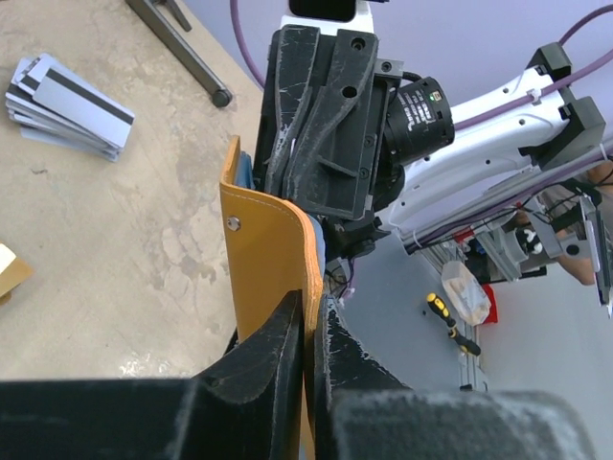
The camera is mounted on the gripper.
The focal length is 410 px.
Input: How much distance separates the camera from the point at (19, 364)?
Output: 326 mm, roughly.
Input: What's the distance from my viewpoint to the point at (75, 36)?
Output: I'd say 500 mm.
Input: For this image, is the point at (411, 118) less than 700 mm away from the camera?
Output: yep
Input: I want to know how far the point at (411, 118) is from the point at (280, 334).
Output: ~237 mm
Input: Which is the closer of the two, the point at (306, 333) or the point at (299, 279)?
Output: The point at (306, 333), I think.
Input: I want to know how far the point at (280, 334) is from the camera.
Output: 99 mm or so.
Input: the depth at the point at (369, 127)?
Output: I'd estimate 235 mm.
